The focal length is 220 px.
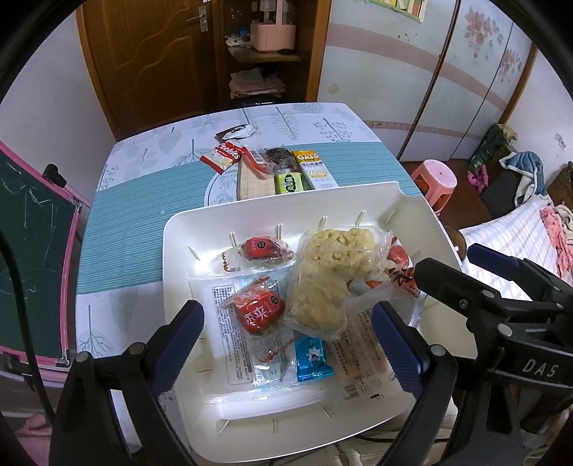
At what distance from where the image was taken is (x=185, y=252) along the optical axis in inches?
9.54

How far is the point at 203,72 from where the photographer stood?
1040mm

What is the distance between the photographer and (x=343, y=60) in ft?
2.26

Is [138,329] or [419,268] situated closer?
[419,268]

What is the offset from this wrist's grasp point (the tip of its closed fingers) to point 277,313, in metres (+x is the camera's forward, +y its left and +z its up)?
(0.068, 0.007, -0.031)

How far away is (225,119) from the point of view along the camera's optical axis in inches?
17.88

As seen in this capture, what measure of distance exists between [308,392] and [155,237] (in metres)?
0.30

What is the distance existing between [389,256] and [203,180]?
0.31m

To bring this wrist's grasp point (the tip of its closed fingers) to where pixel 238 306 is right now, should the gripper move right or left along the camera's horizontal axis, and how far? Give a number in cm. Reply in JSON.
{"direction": "left", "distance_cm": 4.4}

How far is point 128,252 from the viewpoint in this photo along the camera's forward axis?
0.913ft

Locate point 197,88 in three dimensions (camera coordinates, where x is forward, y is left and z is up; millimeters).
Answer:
(1122, 588, 1038)

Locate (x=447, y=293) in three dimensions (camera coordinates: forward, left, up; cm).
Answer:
(8.3, -7.8, -2.4)

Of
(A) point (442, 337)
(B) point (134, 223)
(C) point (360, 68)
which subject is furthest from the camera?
(C) point (360, 68)

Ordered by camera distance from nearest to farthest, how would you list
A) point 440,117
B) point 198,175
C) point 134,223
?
point 134,223
point 198,175
point 440,117

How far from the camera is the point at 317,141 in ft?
1.38

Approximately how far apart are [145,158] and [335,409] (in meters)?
0.55

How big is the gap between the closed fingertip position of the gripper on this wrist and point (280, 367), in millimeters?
105

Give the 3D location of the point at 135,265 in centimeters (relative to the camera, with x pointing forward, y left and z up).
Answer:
(26.9, 21.9, -3.2)

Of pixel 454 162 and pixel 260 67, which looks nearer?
pixel 260 67

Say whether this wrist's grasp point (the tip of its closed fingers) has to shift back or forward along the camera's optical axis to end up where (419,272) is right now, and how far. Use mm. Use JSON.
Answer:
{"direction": "back", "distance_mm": 26}

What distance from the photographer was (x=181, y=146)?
400mm

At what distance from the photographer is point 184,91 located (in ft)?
3.64

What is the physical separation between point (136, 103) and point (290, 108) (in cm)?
130.5

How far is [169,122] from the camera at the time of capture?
1.27 meters

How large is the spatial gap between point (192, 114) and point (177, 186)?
4.420 ft

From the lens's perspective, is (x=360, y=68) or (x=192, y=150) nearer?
(x=192, y=150)

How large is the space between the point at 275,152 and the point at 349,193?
0.17 metres
